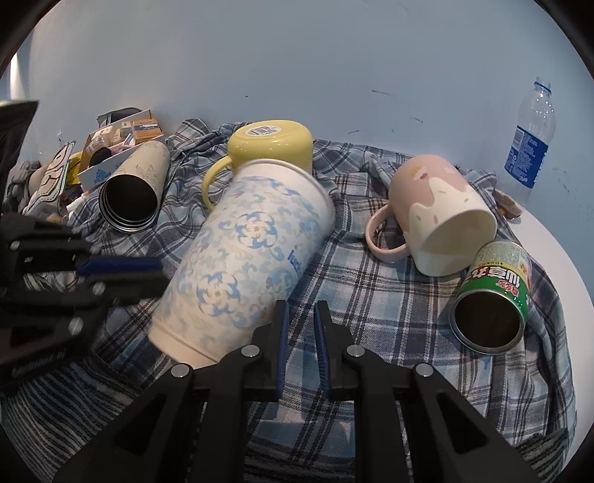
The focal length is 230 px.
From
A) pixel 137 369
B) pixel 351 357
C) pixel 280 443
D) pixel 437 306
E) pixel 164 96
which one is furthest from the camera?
pixel 164 96

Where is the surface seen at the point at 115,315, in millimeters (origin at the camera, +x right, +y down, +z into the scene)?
(-162, 60, 151)

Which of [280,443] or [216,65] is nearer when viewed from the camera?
[280,443]

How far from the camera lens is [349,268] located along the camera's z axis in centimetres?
19.2

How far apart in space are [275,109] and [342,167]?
203 millimetres

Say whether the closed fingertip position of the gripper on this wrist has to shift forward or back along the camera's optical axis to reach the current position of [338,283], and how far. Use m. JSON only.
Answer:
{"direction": "forward", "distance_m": 0.053}

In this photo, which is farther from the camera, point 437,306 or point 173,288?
point 437,306

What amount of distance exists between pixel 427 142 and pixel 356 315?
0.360 meters

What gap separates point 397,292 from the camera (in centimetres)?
17.1

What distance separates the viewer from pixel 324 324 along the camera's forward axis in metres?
0.098

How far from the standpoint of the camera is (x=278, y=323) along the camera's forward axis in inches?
3.87

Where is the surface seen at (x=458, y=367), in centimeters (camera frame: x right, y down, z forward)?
(12.3, 9.0, 12.2)

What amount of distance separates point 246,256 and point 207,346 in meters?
0.049

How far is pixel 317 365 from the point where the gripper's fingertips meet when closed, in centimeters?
4.5

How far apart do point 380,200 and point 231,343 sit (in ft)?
0.692

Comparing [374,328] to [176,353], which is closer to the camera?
[176,353]

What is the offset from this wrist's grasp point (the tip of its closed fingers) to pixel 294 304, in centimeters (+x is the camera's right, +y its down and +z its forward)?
(-0.2, 0.6, 4.1)

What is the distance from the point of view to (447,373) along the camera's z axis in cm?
12.1

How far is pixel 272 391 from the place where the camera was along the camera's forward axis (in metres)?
0.065

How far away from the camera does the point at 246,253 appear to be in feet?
0.372

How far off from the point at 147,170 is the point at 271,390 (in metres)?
0.268

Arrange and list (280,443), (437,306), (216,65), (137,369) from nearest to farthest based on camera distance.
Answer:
1. (280,443)
2. (137,369)
3. (437,306)
4. (216,65)

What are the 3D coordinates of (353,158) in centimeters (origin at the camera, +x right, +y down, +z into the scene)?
(8.7, -13.4, 31.6)

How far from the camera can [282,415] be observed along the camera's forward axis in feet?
0.375

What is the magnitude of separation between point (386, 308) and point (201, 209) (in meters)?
0.211

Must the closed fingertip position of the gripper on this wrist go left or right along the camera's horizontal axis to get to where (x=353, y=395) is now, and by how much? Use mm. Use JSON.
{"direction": "right", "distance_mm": 19}

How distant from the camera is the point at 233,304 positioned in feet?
0.344
